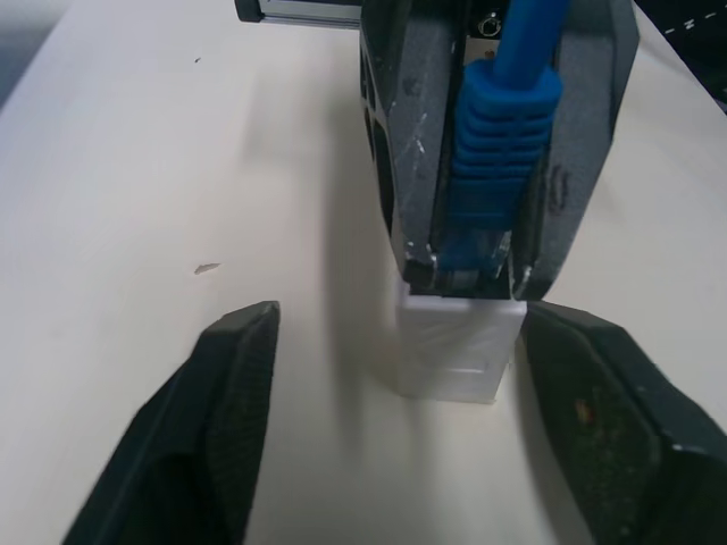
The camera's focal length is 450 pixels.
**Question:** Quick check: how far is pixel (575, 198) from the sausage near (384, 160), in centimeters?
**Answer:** This photo doesn't show any sausage.

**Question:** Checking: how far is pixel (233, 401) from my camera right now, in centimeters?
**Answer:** Close to 6.9 centimeters.

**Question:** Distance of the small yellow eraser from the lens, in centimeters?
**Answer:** The camera can't see the small yellow eraser from here.

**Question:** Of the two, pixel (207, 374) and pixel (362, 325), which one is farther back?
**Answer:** Pixel (362, 325) is farther.

